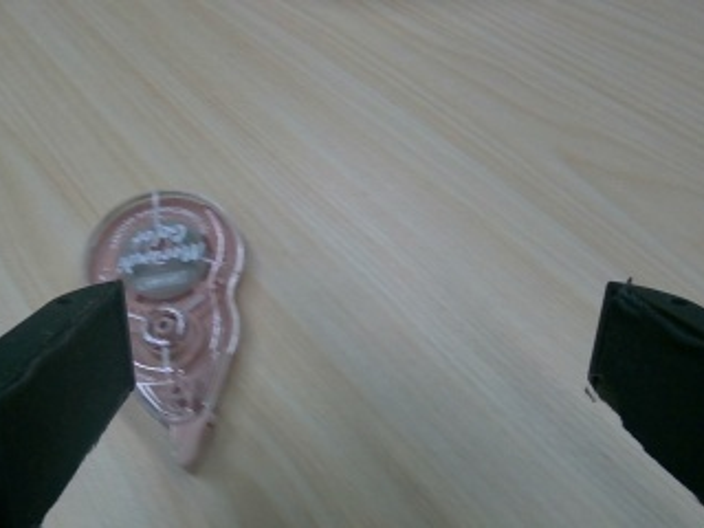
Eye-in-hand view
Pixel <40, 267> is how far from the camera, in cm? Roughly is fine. ~16 centimetres
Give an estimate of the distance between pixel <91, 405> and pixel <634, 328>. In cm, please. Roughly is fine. ~9 centimetres
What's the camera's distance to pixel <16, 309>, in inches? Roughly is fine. ~6 inches
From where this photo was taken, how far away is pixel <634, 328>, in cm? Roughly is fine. ~8 centimetres
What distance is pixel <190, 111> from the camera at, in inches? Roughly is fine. ~8 inches
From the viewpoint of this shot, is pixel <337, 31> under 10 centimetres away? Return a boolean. False
